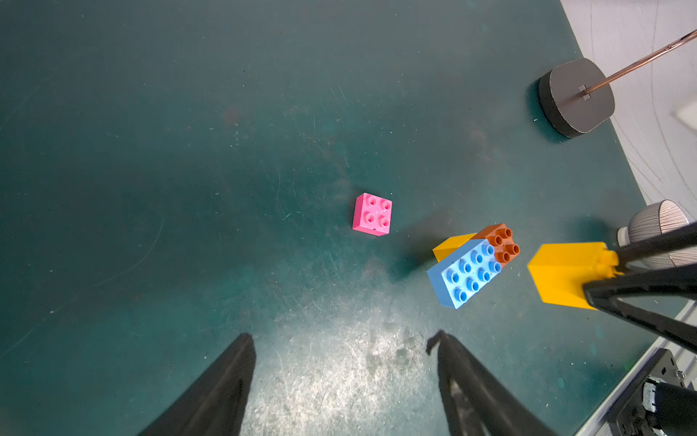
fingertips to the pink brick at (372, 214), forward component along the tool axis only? 14.0 cm
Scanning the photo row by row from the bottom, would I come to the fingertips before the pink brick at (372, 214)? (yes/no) yes
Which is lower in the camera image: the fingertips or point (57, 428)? point (57, 428)
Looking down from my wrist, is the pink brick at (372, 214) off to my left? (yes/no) no
